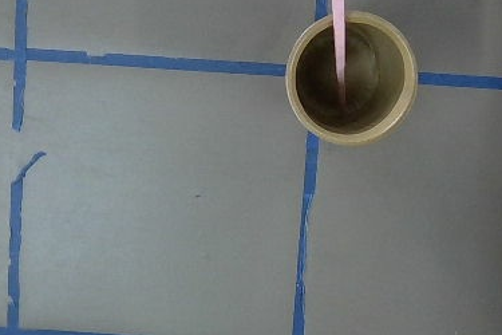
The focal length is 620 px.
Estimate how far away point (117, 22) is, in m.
0.51
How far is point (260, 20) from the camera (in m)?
0.50
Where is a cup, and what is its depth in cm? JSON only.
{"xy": [312, 78], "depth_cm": 49.8}
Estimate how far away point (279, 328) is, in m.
0.53
